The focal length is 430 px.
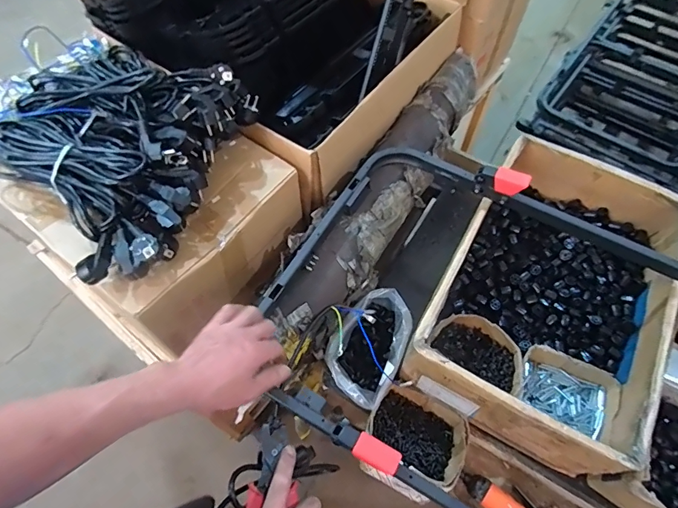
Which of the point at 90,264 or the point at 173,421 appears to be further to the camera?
the point at 173,421

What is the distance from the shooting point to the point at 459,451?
2.317 ft

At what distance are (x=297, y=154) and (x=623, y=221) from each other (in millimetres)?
696

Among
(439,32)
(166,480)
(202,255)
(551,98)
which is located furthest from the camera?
(551,98)

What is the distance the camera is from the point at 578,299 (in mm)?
819

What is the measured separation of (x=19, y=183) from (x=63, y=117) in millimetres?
125

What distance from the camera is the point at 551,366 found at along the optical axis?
30.12 inches

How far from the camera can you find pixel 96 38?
2.863ft

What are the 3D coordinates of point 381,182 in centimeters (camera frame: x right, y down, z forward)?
(7.7, -12.9, 77.5)

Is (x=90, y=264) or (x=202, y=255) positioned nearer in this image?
(x=90, y=264)

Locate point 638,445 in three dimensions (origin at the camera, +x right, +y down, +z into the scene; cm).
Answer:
(40.7, 26.0, 56.7)

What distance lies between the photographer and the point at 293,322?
25.49 inches

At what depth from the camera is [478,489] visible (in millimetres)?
695

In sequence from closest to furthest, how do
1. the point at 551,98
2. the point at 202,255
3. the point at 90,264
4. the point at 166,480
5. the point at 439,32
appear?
the point at 90,264
the point at 202,255
the point at 439,32
the point at 166,480
the point at 551,98

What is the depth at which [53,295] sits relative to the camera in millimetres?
1560

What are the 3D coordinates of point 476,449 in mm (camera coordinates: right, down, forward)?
(246, 350, 754)

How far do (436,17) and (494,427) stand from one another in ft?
2.706

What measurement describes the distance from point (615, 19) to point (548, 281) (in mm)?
1599

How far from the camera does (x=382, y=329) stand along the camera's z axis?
0.804 meters

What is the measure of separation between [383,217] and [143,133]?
1.302 feet

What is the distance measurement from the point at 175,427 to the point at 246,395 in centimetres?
102.7

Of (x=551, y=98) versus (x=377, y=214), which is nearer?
(x=377, y=214)

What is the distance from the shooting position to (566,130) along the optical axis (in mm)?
1442
